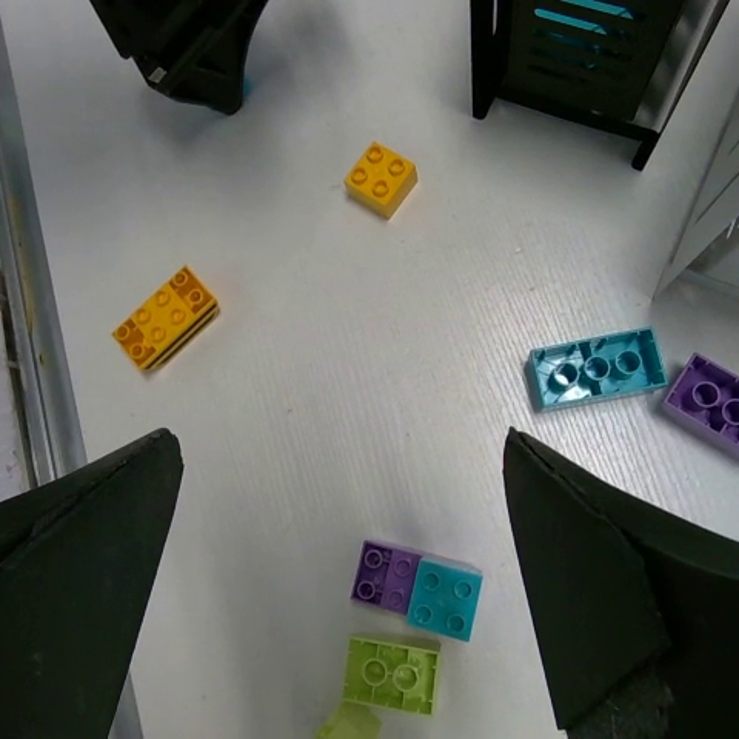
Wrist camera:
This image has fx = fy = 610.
Query: If this photo were rotated 90 degrees counterclockwise, would the purple lego at (710,399) be above or below the orange lego at (183,307)?
Result: Above
Query: Tap the purple lego at (710,399) on its side farthest from the orange lego at (183,307). Does it scoot right or left as the camera sees it?
Result: Left
